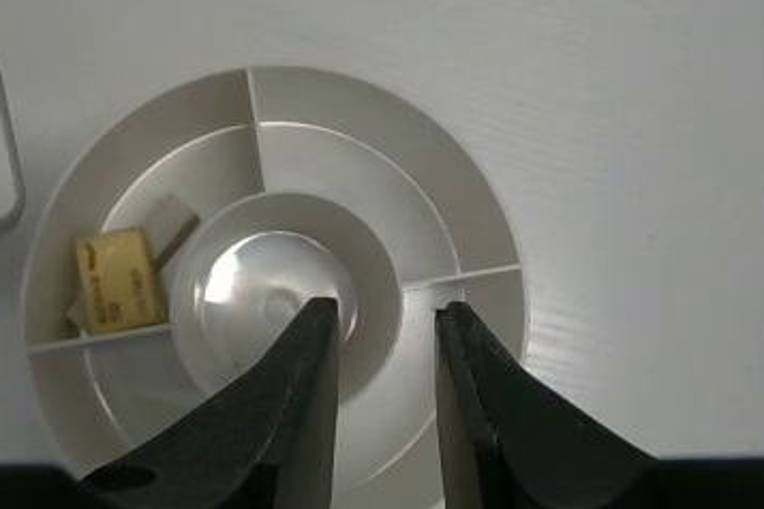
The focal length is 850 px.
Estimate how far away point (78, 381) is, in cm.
23.7
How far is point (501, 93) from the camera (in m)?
0.366
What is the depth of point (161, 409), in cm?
24.7
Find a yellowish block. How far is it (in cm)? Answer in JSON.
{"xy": [120, 298], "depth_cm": 25.9}
